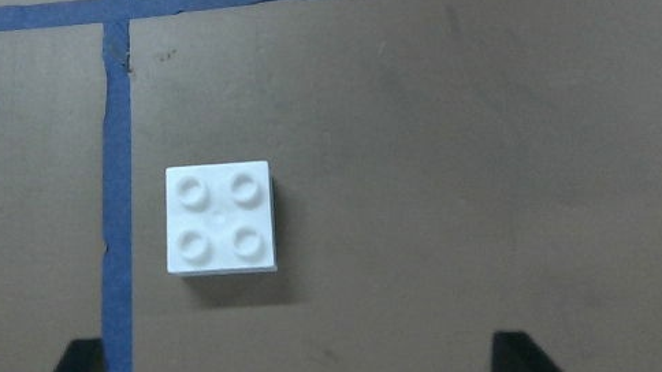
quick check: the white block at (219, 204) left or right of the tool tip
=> Left
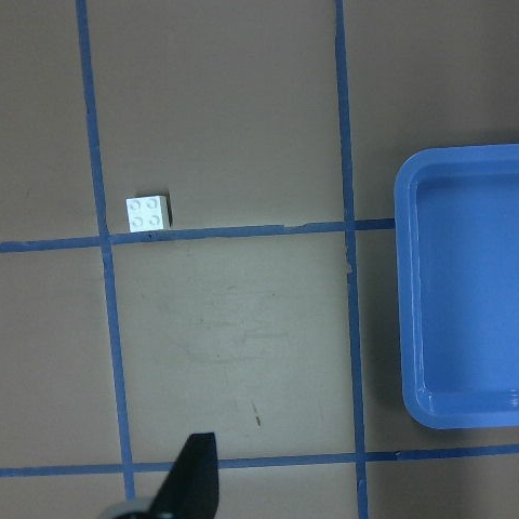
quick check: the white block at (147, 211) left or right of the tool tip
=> Left
